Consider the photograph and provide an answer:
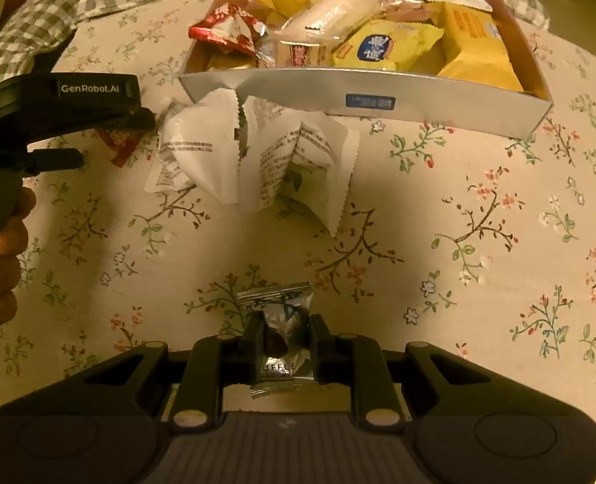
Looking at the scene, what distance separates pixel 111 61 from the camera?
0.27m

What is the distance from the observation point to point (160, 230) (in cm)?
20.5

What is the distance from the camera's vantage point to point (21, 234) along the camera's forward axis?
5.06 inches

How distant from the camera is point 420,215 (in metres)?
0.18

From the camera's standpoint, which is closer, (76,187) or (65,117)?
(65,117)

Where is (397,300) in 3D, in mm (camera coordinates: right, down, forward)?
(55, 32, 173)

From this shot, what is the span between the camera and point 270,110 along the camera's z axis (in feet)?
0.54

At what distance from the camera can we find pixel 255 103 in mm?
177

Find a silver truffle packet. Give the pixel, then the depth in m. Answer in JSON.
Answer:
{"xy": [280, 335], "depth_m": 0.126}

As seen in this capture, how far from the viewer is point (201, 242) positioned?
0.657 feet

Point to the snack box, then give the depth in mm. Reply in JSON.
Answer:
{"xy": [358, 101], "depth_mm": 193}

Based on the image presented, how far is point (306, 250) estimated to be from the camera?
192 millimetres

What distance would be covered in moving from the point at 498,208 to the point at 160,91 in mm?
277

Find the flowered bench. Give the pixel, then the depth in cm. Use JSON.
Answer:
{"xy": [485, 256], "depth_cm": 17.4}

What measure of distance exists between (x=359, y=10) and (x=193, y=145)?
0.523ft

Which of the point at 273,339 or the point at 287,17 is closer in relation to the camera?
the point at 273,339

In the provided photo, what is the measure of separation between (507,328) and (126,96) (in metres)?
0.25

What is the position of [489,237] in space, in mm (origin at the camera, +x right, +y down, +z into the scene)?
(119, -3, 177)

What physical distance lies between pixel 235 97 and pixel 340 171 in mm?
82

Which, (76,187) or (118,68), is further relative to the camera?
(118,68)
